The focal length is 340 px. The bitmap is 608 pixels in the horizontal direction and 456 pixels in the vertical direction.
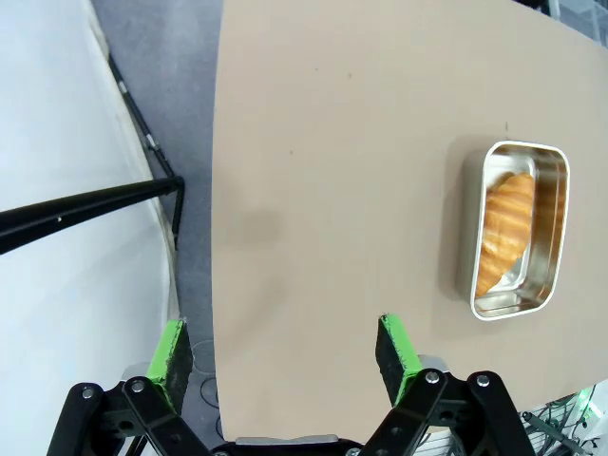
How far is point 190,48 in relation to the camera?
1020mm

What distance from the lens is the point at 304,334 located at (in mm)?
371

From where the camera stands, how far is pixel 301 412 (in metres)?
0.398

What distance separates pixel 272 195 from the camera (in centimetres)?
33.4

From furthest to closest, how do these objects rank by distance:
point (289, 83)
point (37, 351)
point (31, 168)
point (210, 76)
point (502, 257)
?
1. point (210, 76)
2. point (31, 168)
3. point (37, 351)
4. point (502, 257)
5. point (289, 83)

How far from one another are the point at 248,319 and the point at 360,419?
21.0 cm

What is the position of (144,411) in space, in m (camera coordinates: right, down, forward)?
(-0.047, 0.053, 0.084)

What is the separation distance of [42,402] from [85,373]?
147mm

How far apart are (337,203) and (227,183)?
110 mm

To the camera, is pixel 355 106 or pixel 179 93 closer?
pixel 355 106

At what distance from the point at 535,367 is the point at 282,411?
0.384m

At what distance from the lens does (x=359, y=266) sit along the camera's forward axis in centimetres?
35.8

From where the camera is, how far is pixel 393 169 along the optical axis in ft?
1.107

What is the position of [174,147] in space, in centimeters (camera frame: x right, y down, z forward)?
(-44.1, -28.9, 109.4)

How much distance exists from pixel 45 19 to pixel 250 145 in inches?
38.00

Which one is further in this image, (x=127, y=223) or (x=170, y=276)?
(x=170, y=276)

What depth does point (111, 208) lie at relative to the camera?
570mm

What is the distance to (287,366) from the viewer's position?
379 millimetres

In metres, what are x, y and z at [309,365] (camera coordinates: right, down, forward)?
(0.006, 0.154, 0.381)

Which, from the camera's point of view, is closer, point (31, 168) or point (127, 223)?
point (31, 168)

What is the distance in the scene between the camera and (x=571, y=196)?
35.9 centimetres

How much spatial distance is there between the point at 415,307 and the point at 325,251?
12.7 cm

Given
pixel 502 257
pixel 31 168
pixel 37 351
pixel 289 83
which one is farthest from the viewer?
pixel 31 168
